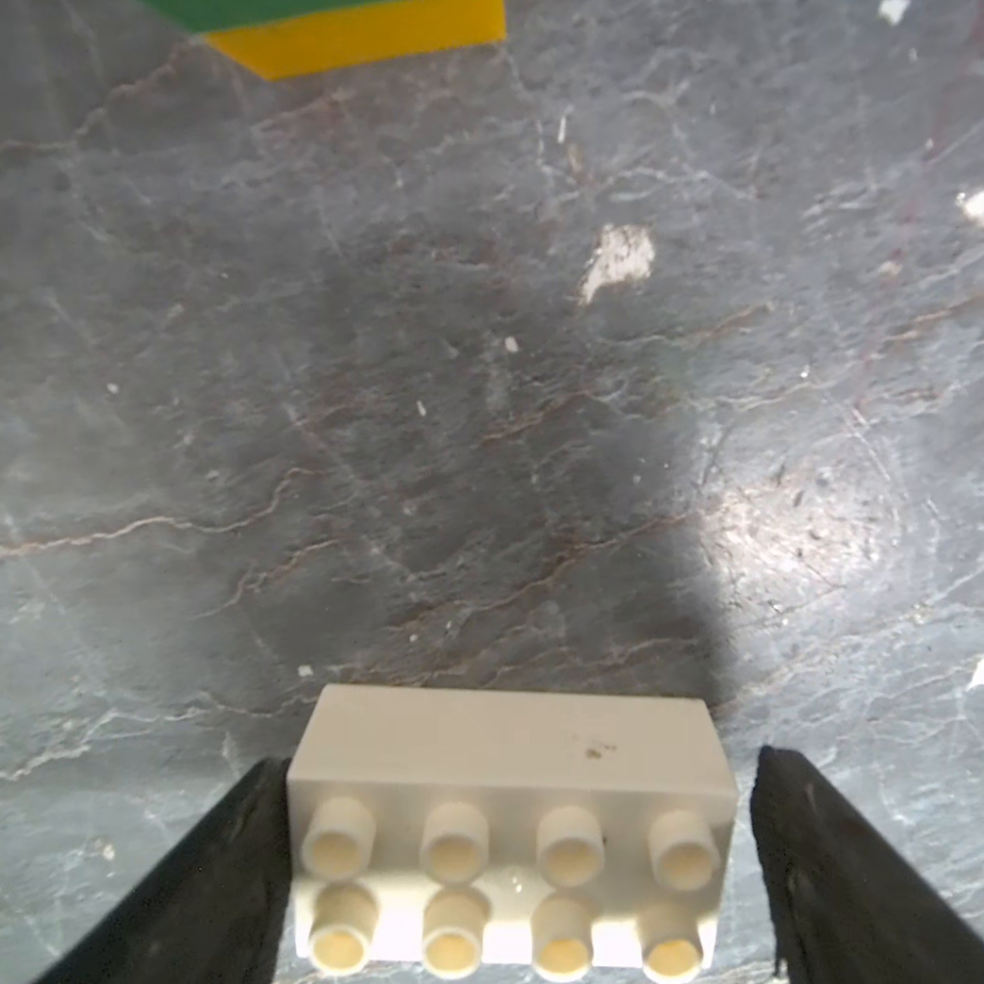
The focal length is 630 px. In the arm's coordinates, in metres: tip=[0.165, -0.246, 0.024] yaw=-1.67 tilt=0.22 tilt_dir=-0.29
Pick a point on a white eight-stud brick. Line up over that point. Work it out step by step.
White eight-stud brick: at (513, 840)
Going straight down, the gripper lands at: (529, 799)
Gap right in the image: about -0.002 m
Gap up in the image: about 0.002 m
Image right, in the arm's axes = (cos(yaw), sin(yaw)) = (cos(-1.67), sin(-1.67)) = (-0.099, -0.995)
Image up, in the arm's axes = (-sin(yaw), cos(yaw)) = (0.995, -0.099)
Move = gap right * image right + gap up * image up = -0.002 * (-0.099, -0.995) + 0.002 * (0.995, -0.099) = (0.002, 0.002) m
Target = tip + move = (0.165, -0.246) + (0.002, 0.002) = (0.167, -0.244) m
Distance to move = sqrt(0.002^2 + 0.002^2) = 0.003 m
Lined up already (within 0.02 m)? 0.003 < 0.02, so yes
